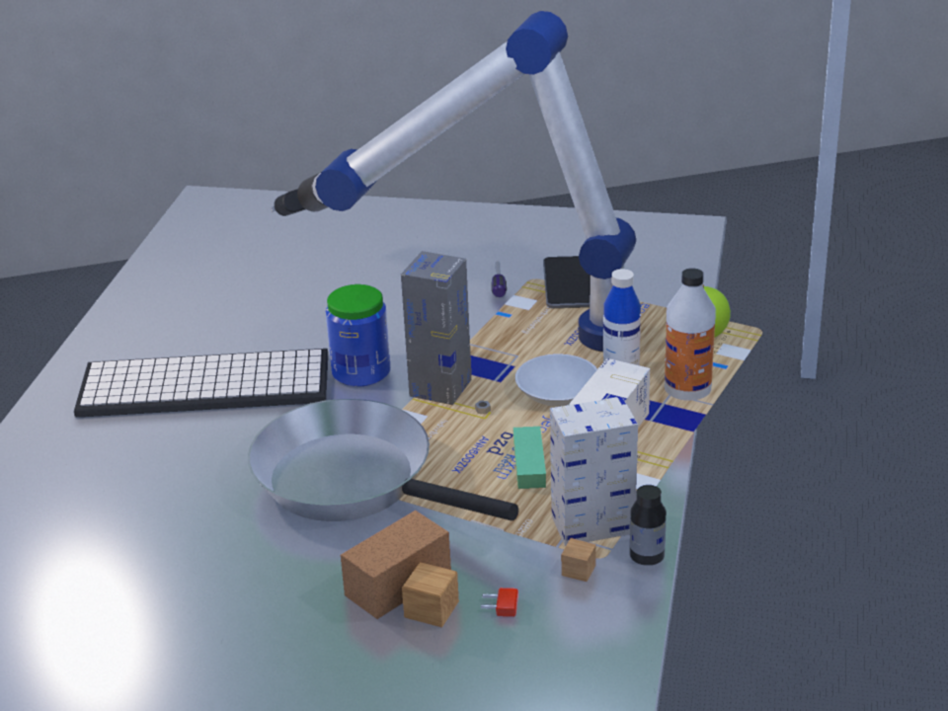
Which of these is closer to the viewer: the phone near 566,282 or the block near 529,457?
The block
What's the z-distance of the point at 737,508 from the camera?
3.43 m
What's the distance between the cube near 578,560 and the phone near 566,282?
0.71 m
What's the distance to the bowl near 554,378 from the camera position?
2.29 m
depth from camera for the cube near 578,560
1.91 m
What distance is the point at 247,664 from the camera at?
1.82 m
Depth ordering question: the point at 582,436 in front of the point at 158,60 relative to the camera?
Yes
